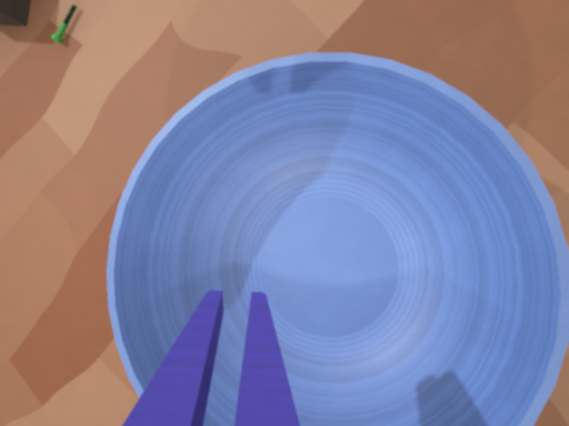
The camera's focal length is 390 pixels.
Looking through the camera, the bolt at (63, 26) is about 8 inches away.
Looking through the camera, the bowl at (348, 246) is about 7 inches away.
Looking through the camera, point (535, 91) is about 6 inches away.
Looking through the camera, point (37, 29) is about 9 inches away.
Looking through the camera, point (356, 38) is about 7 inches away.
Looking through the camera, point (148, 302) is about 6 inches away.
